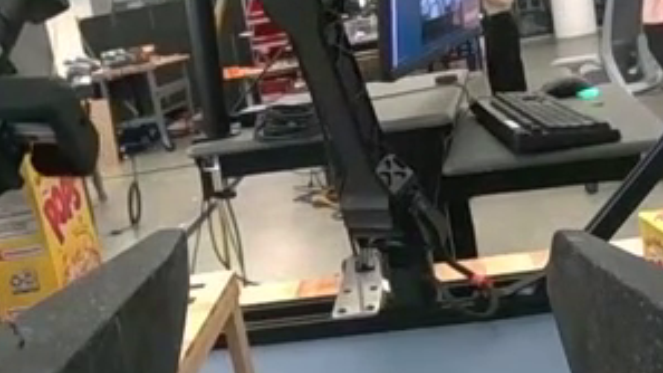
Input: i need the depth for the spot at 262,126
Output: about 126cm
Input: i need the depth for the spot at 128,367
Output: about 8cm
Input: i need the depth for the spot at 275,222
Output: about 381cm
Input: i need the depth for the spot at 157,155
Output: about 607cm
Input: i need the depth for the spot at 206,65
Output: about 128cm
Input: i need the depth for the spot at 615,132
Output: about 109cm
